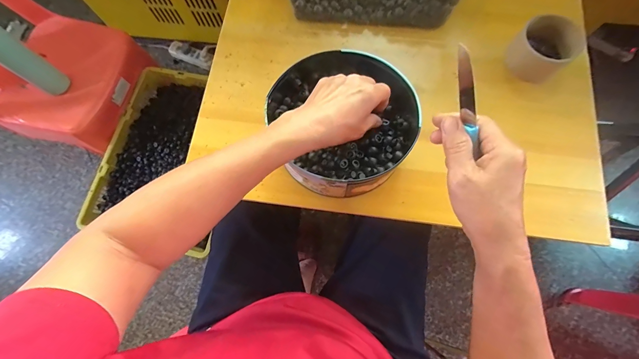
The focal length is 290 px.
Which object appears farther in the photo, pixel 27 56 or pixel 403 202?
pixel 27 56

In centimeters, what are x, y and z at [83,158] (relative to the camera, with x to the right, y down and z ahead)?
(-83.6, -7.4, 101.3)

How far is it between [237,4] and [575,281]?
1.14 meters

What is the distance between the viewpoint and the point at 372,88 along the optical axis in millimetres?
326

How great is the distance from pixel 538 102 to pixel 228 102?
0.48m

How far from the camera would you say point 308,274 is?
811 millimetres

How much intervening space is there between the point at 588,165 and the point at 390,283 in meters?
0.33

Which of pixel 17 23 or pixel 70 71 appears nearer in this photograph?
pixel 70 71

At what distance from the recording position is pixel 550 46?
0.43 meters

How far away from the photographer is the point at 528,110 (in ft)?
1.43

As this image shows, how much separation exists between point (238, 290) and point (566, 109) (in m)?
0.57

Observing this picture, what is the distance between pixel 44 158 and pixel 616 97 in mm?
2114

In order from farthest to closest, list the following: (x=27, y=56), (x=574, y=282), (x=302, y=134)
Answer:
(x=574, y=282) > (x=27, y=56) > (x=302, y=134)

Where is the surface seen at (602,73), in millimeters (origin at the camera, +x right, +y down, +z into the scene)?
(1086, -406, 1098)

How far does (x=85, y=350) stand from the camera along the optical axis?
20.0 centimetres

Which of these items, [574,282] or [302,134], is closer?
[302,134]

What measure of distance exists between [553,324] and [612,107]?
2.843 ft

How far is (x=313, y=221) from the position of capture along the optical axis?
0.91 meters

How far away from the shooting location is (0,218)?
37.72 inches

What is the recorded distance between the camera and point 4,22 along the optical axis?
3.693 ft

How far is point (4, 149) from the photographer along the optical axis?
40.43 inches

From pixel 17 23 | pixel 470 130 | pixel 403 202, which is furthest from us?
pixel 17 23

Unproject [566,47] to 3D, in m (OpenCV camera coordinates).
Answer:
(0.358, -0.191, 0.414)
